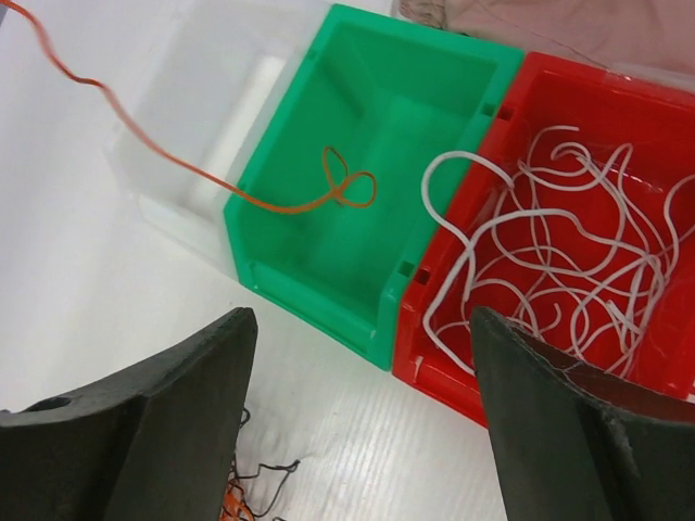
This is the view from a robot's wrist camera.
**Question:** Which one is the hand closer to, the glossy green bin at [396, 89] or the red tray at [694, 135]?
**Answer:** Nearer: the red tray

